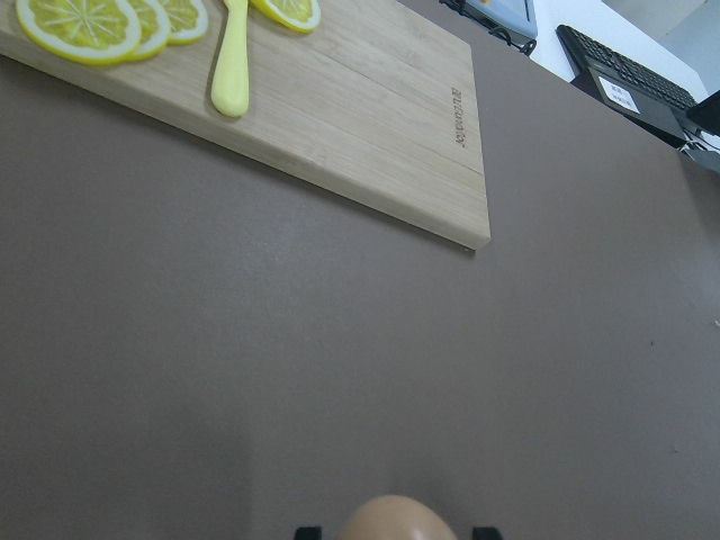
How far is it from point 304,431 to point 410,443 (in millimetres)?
63

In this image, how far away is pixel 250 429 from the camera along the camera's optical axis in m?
0.25

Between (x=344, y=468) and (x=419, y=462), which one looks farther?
(x=419, y=462)

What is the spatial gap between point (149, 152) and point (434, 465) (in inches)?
9.19

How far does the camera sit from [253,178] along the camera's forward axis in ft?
1.04

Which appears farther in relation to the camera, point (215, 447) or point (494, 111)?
point (494, 111)

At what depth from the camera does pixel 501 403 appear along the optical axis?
0.34 meters

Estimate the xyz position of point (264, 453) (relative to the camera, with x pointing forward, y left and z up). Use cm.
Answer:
(24.4, 4.5, -8.4)

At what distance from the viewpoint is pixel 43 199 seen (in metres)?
0.25

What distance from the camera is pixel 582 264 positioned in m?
0.46

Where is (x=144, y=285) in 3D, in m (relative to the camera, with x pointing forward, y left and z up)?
(0.252, 0.104, -0.006)

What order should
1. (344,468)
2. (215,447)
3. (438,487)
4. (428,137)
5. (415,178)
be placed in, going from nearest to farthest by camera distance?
(215,447)
(344,468)
(438,487)
(415,178)
(428,137)

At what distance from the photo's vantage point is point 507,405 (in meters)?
0.34

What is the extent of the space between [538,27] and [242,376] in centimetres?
92.8

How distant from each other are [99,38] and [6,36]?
4.3 centimetres

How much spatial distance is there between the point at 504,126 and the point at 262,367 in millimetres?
361

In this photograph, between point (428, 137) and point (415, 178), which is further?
point (428, 137)

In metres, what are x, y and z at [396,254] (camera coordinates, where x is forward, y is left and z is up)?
(0.349, -0.024, 0.012)

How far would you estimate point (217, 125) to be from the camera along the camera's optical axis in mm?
301

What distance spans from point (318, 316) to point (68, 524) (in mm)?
149

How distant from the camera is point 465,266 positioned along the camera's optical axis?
381 mm

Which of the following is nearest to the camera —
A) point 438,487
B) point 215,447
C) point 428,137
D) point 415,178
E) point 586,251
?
point 215,447

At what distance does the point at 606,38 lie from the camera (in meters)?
1.13
